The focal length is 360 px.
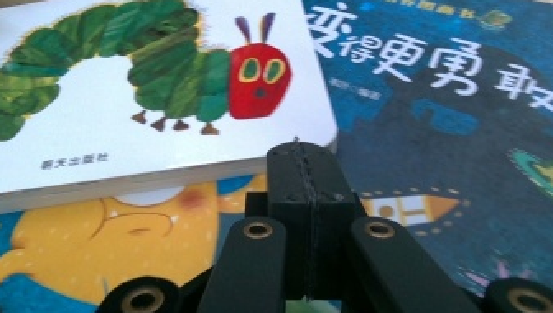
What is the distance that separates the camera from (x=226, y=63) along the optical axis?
0.155 metres

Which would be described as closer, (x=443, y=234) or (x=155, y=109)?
(x=443, y=234)

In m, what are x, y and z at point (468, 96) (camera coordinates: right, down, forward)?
(0.078, -0.025, 0.147)

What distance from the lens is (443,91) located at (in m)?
0.149

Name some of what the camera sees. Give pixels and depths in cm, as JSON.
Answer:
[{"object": "green caterpillar", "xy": [162, 71], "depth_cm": 15.5}, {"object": "dark blue book", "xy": [463, 94], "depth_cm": 14.8}]

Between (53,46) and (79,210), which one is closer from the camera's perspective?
(79,210)

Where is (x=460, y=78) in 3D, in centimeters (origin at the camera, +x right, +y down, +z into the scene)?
(7.8, -3.3, 15.2)

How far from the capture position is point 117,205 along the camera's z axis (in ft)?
0.447

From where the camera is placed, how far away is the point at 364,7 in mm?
183

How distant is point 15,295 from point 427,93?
171mm

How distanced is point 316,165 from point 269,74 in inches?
2.96

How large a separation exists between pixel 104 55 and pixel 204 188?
0.085 meters

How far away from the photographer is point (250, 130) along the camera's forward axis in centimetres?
13.3

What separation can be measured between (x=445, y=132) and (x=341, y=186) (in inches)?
3.32

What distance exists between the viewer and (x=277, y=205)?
0.229 feet

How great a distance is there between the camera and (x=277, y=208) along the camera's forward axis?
0.070 m

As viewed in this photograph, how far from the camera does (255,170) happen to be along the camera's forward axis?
13.4 cm

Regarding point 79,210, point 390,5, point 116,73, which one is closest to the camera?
point 79,210
